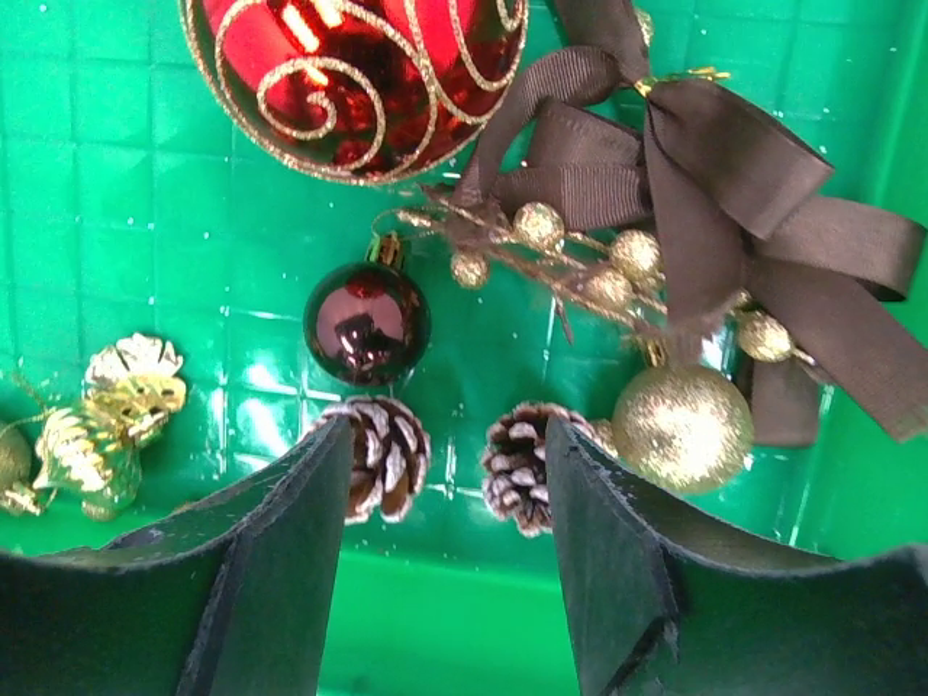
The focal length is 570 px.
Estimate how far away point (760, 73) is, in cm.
16.0
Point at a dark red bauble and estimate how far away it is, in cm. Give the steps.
Pixel: (366, 319)
Opposite edges: (311, 296), (422, 352)
Size in pixels = sqrt((422 - 311)^2 + (352 - 296)^2) = 124 px
Physical size: about 3.6 cm
Distance from the camera = focal length * physical size / size in pixels = 570 * 3.6 / 124 = 16.5 cm
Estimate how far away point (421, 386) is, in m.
0.190
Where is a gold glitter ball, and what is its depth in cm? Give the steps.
Pixel: (682, 421)
Opposite edges: (614, 429), (753, 429)
Size in pixels = 753 - 614 = 139 px
Physical size: about 3.6 cm
Distance from the camera = focal length * physical size / size in pixels = 570 * 3.6 / 139 = 14.8 cm
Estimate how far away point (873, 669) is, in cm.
3.8
